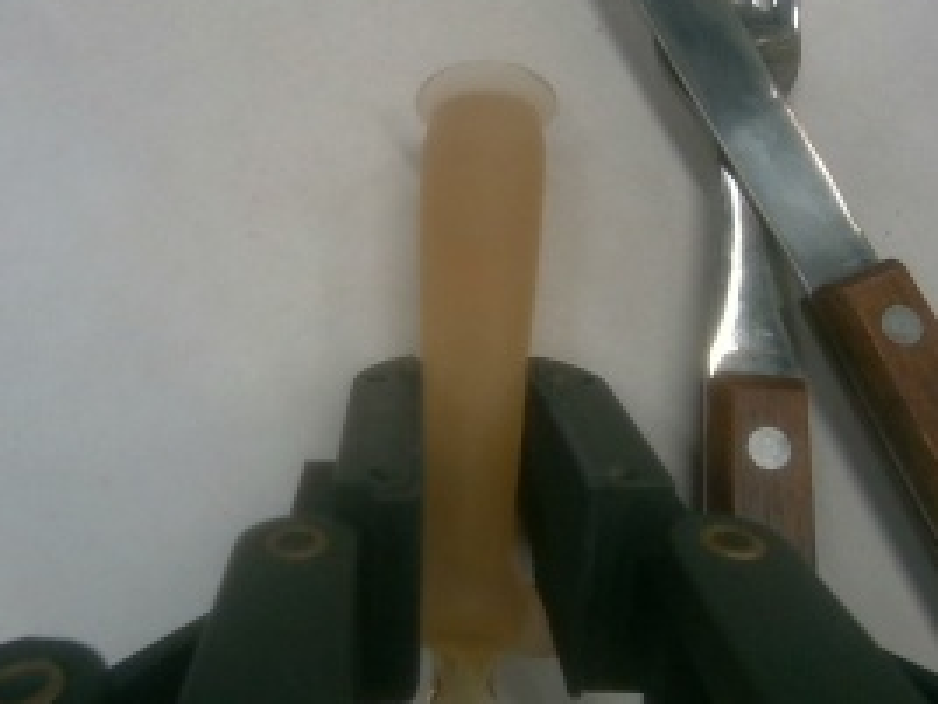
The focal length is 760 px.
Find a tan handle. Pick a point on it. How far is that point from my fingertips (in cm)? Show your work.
Where the fingertips would meet: at (465, 413), depth ≈ 11.2 cm
Tan handle: at (484, 120), depth ≈ 9.1 cm
Ahead = object depth − fingertip depth = 9.1 − 11.2 = -2.1 cm
Right of the fingertips ≈ 0.1 cm
Down from the fingertips ≈ -3.6 cm
Straight-line distance = √(ahead² + right² + down²) = √((-2.1)² + 0.1² + (-3.6)²) = 4.2 cm
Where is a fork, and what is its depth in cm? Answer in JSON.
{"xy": [757, 460], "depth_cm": 10.1}
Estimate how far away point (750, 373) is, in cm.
10.7
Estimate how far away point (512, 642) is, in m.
0.080
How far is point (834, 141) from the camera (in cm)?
12.3
